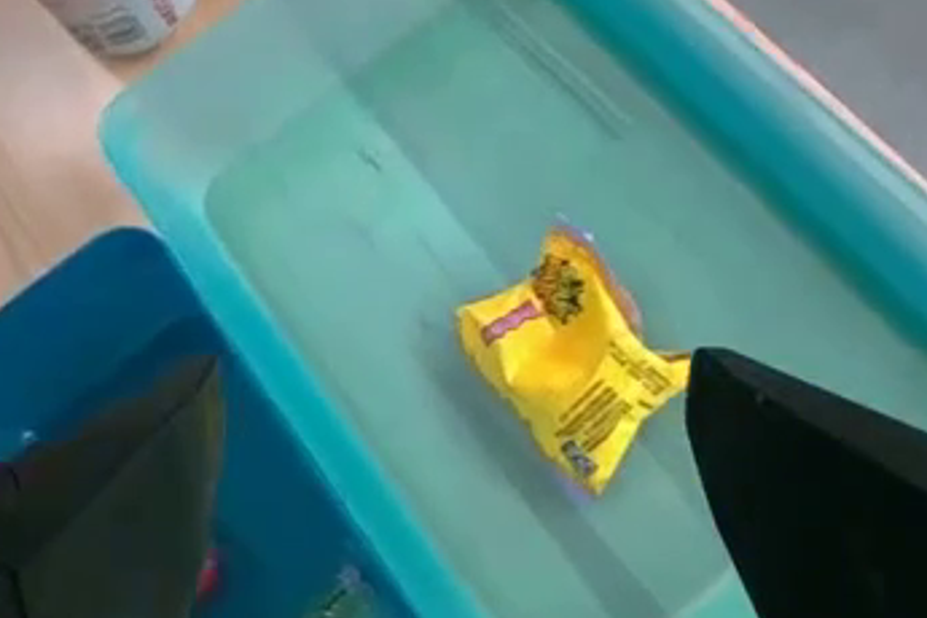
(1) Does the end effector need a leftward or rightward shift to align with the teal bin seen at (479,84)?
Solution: right
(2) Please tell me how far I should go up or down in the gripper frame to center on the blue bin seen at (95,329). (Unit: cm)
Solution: down 8.7 cm
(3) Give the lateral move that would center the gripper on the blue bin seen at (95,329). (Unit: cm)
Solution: left 11.6 cm
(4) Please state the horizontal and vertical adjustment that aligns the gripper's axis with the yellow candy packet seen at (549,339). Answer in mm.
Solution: right 46 mm; down 84 mm
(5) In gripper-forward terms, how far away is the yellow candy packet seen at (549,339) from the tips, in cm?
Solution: around 17.5 cm
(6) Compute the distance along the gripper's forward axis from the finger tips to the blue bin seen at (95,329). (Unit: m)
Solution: around 0.189 m
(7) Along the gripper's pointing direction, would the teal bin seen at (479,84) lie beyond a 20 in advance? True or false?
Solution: false
